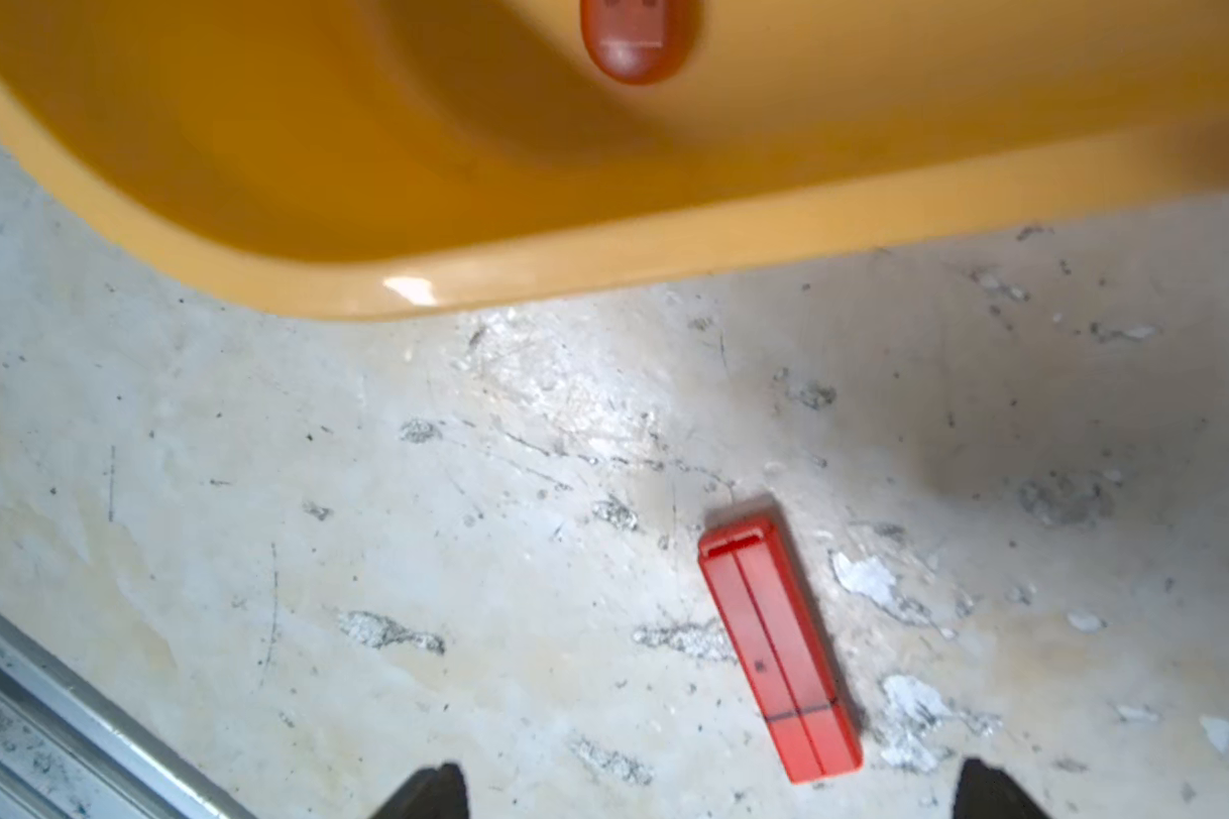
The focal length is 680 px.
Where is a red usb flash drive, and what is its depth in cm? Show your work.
Pixel: (742, 551)
Endpoints: (731, 525), (828, 776)
Size in the image = sqrt((828 - 731)^2 + (776 - 525)^2) = 269 px
Physical size: about 5.5 cm
Depth = focal length * physical size / size in the image = 680 * 5.5 / 269 = 13.9 cm
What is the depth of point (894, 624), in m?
0.14
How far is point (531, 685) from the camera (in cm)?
16.0
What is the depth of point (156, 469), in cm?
16.2
